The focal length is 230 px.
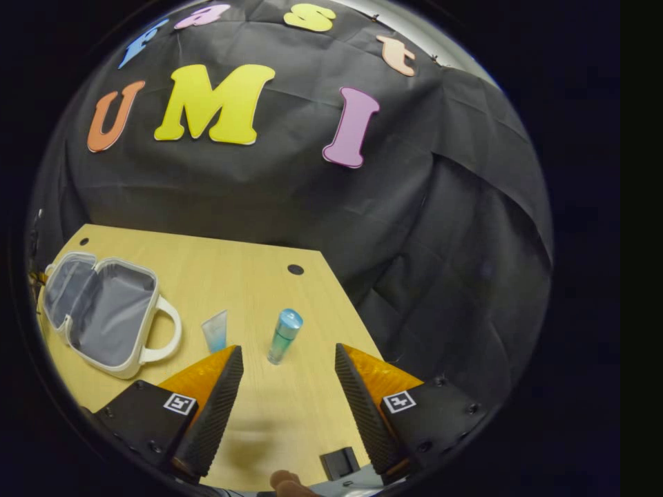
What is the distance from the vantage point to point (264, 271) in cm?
69.1

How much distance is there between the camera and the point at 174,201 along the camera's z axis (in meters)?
0.626

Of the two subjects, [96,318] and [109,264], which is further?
[109,264]

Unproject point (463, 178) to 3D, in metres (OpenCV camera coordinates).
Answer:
(0.559, -0.334, 0.786)

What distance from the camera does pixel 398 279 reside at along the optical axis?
1.021 m

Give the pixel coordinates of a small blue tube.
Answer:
(215,331)

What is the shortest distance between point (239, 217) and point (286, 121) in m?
0.409

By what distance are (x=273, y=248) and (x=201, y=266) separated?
11.87 inches

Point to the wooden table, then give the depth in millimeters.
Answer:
[233, 276], 613 millimeters

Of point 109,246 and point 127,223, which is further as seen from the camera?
point 127,223

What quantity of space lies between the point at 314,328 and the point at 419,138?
906mm

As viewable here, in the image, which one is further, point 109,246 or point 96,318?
point 109,246

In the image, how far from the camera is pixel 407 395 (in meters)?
0.074

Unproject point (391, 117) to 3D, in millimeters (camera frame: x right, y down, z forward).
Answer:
(259, -567, 718)

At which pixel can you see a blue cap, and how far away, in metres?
[291, 319], 0.327 metres

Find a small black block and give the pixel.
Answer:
(338, 462)

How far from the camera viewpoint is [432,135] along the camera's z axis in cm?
81.2

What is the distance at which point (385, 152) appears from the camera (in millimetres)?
786

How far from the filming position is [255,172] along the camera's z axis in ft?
2.199

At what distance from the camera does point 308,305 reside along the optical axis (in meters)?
0.621

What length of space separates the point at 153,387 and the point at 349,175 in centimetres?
83.0
